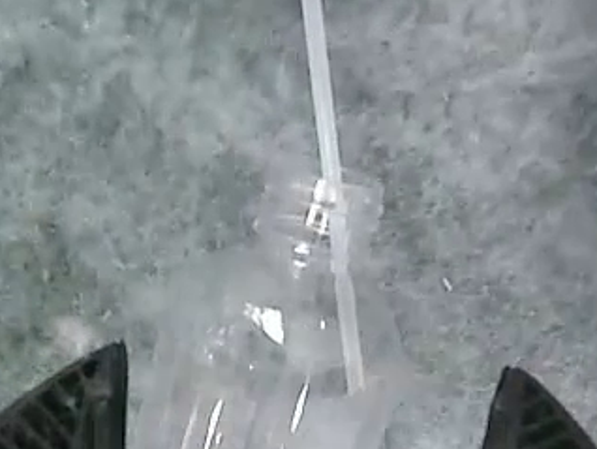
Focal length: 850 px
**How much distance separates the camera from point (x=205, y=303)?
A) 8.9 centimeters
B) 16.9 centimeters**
B)

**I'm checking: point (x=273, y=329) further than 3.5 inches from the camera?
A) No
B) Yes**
B)

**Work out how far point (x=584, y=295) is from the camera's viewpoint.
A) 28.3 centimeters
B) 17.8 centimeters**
B)

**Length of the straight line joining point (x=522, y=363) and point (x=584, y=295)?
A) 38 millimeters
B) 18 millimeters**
B)

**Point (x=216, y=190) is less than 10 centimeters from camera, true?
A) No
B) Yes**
A)

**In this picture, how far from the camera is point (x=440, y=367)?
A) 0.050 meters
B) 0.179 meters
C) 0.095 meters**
B)

